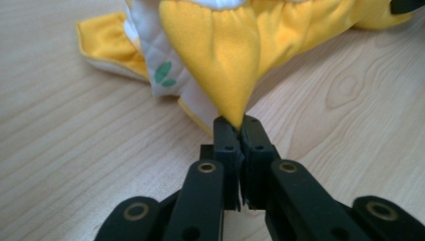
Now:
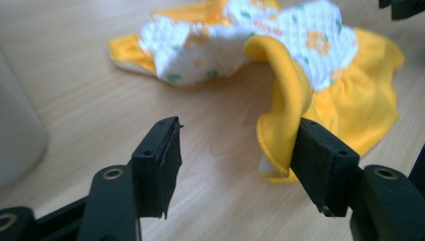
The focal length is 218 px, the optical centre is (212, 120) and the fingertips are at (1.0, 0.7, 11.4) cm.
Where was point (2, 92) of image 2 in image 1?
out of view
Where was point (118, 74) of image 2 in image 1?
[97, 80]
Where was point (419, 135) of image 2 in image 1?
out of view
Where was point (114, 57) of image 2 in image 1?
[87, 52]
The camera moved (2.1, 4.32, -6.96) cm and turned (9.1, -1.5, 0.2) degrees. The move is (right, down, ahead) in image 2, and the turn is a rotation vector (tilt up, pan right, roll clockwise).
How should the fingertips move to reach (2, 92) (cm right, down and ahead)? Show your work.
In image 1: out of view, so can't triangulate
Depth by eye ~ 12.2 cm
Right of the camera ~ -11.9 cm
Down from the camera ~ -1.6 cm
From the fingertips = (right, down, depth) - fingertips = (-11.9, -1.6, 12.2) - (1.0, 0.7, 11.4) = (-12.9, -2.3, 0.8) cm
Would the fingertips close on that exact spot? no
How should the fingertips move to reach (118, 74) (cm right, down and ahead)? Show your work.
In image 1: (97, 80)
Lens distortion: small
Without the rotation = (97, 80) rotated by (-9.1, 1.5, -0.2) degrees = (106, 116)
Shift in y = 116 - 74 = 42 px
Pixels from centre = 116 - 120 = -4 px
Depth = (focal length * move down - pixels from centre * move ahead) / shift = (218 * 4.32 - (-4) * (-6.96)) / 42 = (941.76 - 27.84) / 42 = 913.92 / 42 = 21.8 cm
Right of the camera = (x - centre x) * depth / focal length = (118 - 212) * 21.8 / 218 = -9.4 cm
Down from the camera = (y - centre y) * depth / focal length = (74 - 120) * 21.8 / 218 = -4.6 cm
From the fingertips = (right, down, depth) - fingertips = (-9.4, -4.6, 21.8) - (1.0, 0.7, 11.4) = (-10.4, -5.3, 10.4) cm
Would the fingertips close on that exact spot? no
